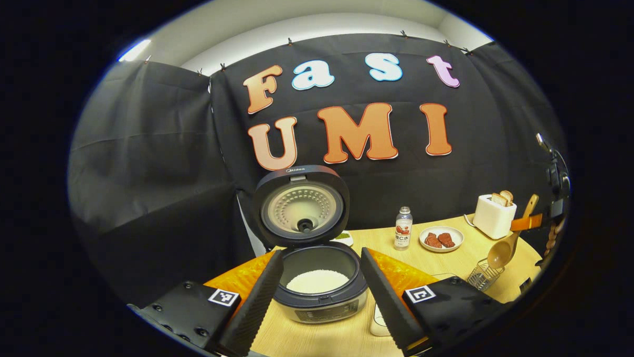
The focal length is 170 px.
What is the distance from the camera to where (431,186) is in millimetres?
681

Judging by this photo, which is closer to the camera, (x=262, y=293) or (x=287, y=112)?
(x=262, y=293)

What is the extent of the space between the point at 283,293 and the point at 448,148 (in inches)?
34.99

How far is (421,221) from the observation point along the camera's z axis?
0.741 m

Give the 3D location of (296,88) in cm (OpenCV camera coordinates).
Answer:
(-11.1, -54.7, 77.8)

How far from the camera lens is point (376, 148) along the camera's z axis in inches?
28.79

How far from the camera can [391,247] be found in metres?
0.590

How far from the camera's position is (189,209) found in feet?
2.170

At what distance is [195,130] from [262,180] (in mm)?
819

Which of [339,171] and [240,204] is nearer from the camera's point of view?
[339,171]

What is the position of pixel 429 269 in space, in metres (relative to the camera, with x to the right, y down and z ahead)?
(0.372, 0.336, 0.382)

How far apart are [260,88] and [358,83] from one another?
0.572 m

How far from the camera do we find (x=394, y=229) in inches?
29.37

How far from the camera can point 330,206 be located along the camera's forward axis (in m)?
0.411

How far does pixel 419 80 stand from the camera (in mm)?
561

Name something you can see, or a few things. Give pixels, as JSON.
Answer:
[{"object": "wire chopstick holder", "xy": [482, 274]}, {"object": "open rice cooker", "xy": [318, 285]}]

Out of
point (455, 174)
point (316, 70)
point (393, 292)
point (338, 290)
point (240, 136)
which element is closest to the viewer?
point (393, 292)

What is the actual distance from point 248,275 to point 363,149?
746mm
